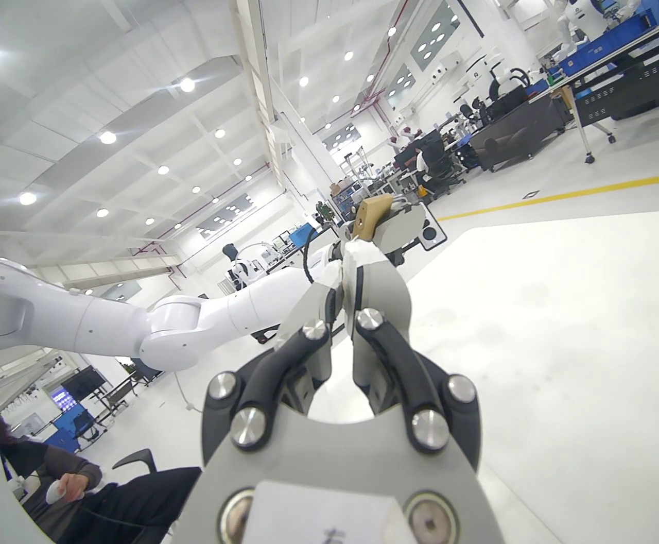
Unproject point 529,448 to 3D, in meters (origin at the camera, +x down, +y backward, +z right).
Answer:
(0.180, -0.223, 0.196)

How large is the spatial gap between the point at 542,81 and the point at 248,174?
20.806 ft

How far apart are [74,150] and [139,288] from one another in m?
3.810

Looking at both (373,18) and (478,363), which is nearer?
(478,363)

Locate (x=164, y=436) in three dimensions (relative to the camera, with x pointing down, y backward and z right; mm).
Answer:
(1950, -2634, -1879)

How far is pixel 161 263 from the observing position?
6089 millimetres

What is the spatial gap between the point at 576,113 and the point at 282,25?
3795mm

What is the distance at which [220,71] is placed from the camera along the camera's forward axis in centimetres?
341.6

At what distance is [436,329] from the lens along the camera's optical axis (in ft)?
1.533

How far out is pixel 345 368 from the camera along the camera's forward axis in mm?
566

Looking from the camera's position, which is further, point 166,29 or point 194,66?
point 194,66

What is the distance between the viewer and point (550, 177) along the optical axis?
99.93 inches

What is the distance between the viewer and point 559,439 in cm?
21.2

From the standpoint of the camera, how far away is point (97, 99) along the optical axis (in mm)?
2580

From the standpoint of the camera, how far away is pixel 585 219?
430mm

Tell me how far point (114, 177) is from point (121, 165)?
0.303 metres

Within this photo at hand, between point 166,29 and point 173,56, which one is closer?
point 166,29

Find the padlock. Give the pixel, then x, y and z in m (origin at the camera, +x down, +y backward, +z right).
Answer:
(373, 216), at (-0.040, -0.202, 0.036)
